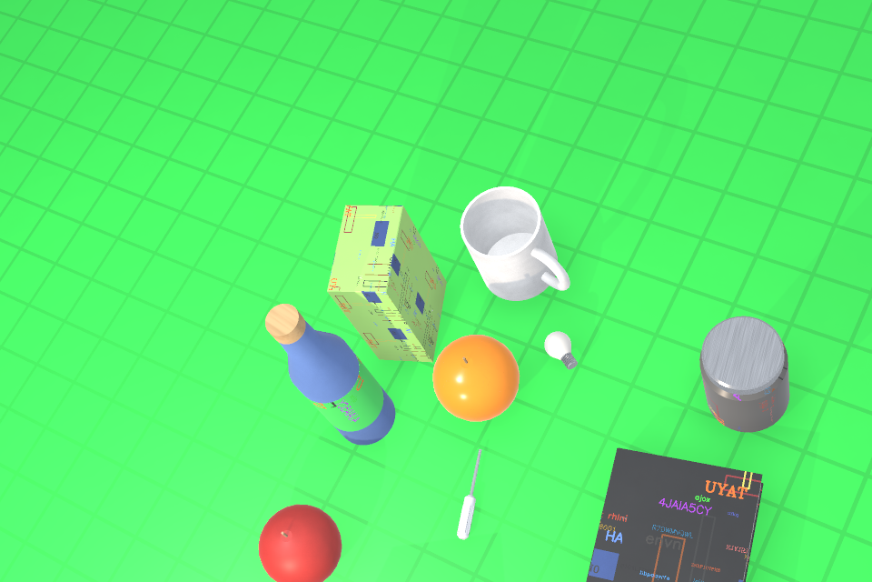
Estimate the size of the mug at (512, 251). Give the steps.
True size ~ 11.8 cm
Edge pixels: (486, 190), (532, 297)
Size in pixels = sqrt((532 - 486)**2 + (297 - 190)**2) = 116 px
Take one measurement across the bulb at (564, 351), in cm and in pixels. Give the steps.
True size ~ 3.9 cm
Edge pixels: (548, 335), (577, 364)
Size in pixels = sqrt((577 - 548)**2 + (364 - 335)**2) = 41 px
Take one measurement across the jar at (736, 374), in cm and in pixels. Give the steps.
True size ~ 7.2 cm
Edge pixels: (701, 374), (787, 374)
Size in pixels = 787 - 701 = 86 px
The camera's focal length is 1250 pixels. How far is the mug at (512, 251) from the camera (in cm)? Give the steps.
Depth = focal length * true size / size in pixels = 1250 * 11.8 / 116 = 127.2 cm
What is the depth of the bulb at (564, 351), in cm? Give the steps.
Depth = focal length * true size / size in pixels = 1250 * 3.9 / 41 = 118.9 cm
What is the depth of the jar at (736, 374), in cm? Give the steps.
Depth = focal length * true size / size in pixels = 1250 * 7.2 / 86 = 104.7 cm
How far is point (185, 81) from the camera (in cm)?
150.9
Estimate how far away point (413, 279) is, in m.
1.19
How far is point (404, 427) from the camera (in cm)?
123.1
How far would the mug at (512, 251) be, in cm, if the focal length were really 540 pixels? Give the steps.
Depth = focal length * true size / size in pixels = 540 * 11.8 / 116 = 54.9 cm
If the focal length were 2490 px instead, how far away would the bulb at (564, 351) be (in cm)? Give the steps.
Depth = focal length * true size / size in pixels = 2490 * 3.9 / 41 = 236.9 cm
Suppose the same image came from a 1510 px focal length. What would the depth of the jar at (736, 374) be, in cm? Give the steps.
Depth = focal length * true size / size in pixels = 1510 * 7.2 / 86 = 126.4 cm
